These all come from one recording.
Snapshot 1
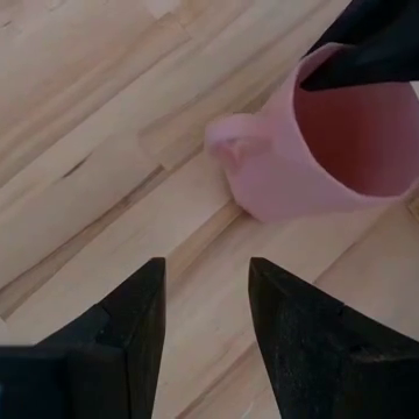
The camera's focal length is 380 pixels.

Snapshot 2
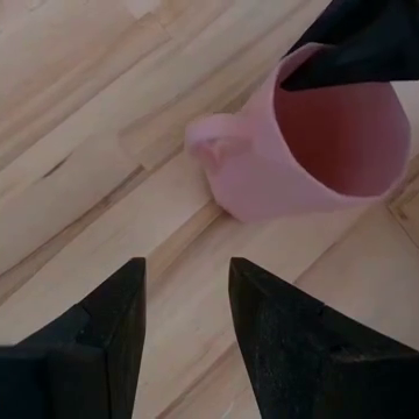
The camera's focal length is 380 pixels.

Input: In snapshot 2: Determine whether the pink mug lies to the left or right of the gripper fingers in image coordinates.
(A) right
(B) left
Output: A
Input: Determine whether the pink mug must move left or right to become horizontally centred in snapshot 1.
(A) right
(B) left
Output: B
